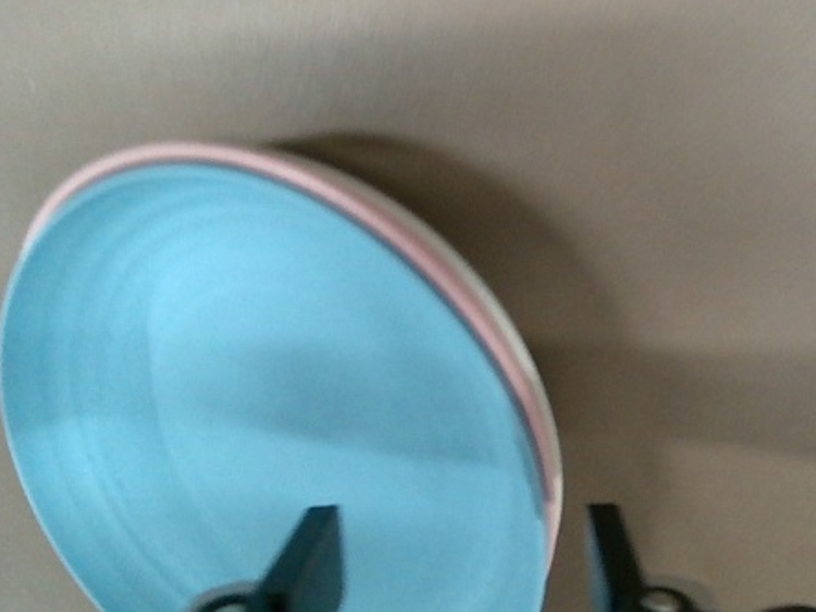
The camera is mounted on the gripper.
> is the pink plate seen at (379, 212) on the gripper's right side
No
> is the light blue plate seen at (250, 419) on the gripper's right side
No
> Camera distance of the pink plate seen at (379, 212)?
~7 in
> What is the remaining forward travel for the fingers to reach the light blue plate seen at (250, 419)?
~3 in
